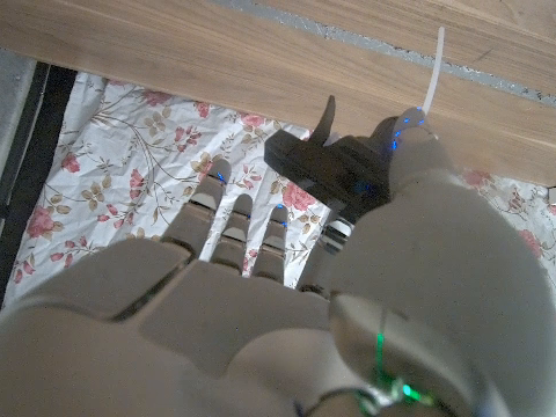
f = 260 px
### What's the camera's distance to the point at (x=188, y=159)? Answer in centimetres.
About 55.8 centimetres

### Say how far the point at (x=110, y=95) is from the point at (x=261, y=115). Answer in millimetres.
About 305 millimetres

